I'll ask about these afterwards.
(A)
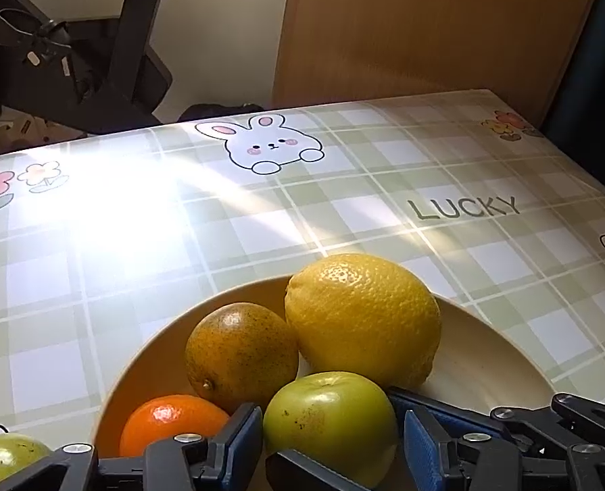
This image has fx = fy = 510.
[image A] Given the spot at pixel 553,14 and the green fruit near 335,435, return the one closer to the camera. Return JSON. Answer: {"value": "green fruit near 335,435"}
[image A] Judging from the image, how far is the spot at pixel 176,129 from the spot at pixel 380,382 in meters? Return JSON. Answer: {"value_m": 0.256}
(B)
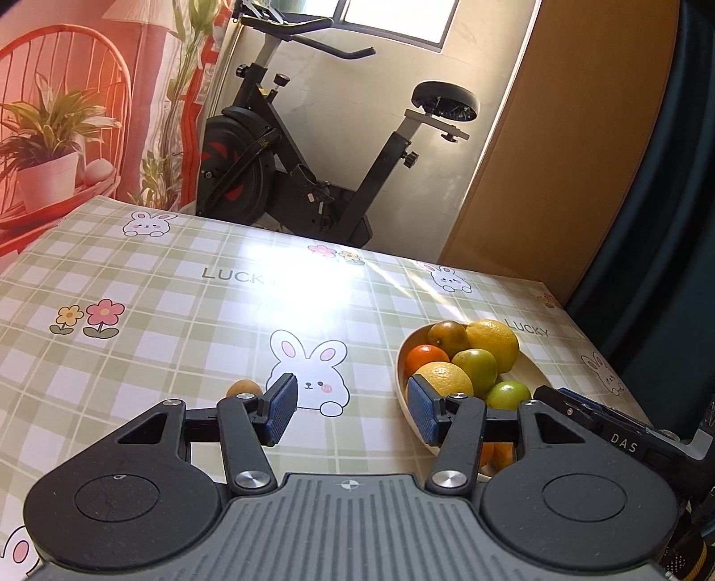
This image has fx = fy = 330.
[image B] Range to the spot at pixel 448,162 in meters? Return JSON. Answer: {"value_m": 1.221}
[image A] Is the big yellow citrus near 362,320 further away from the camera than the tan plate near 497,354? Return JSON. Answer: {"value": false}
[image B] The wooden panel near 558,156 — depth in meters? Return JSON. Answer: {"value_m": 0.506}
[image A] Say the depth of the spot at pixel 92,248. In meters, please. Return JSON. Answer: {"value_m": 0.256}
